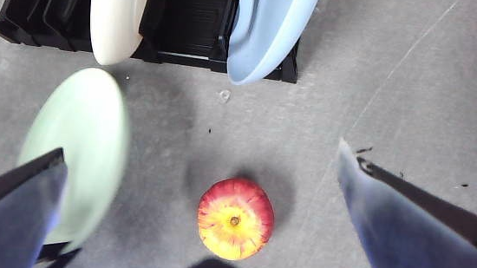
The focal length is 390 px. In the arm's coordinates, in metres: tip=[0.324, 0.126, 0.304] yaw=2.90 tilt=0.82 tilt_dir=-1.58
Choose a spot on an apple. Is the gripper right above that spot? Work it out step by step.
Apple: pixel (235, 210)
Where the gripper would land: (267, 220)
Error right in the image ≈ -0.028 m
Error up in the image ≈ 0.008 m
Image right, in the arm's axes = (cos(yaw), sin(yaw)) = (cos(2.90), sin(2.90)) = (-0.971, 0.239)
Image up, in the arm's axes = (-sin(yaw), cos(yaw)) = (-0.239, -0.971)
Move = error right × image right + error up × image up = -0.028 × (-0.971, 0.239) + 0.008 × (-0.239, -0.971) = (0.025, -0.014) m
Target = tip + move = (0.324, 0.126) + (0.025, -0.014) = (0.349, 0.112) m
Distance to move = √(0.025² + (-0.014)²) = 0.029 m
Lined up (within 0.02 m)? 0.029 ≥ 0.02, so no
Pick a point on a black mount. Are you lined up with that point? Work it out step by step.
Black mount: pixel (186, 23)
Where the gripper would land: (267, 220)
Error right in the image ≈ -0.088 m
Error up in the image ≈ 0.234 m
Image right, in the arm's axes = (cos(yaw), sin(yaw)) = (cos(2.90), sin(2.90)) = (-0.971, 0.239)
Image up, in the arm's axes = (-sin(yaw), cos(yaw)) = (-0.239, -0.971)
Move = error right × image right + error up × image up = -0.088 × (-0.971, 0.239) + 0.234 × (-0.239, -0.971) = (0.030, -0.248) m
Target = tip + move = (0.324, 0.126) + (0.030, -0.248) = (0.354, -0.122) m
Distance to move = √(0.030² + (-0.248)²) = 0.250 m
Lined up (within 0.02 m)? 0.250 ≥ 0.02, so no
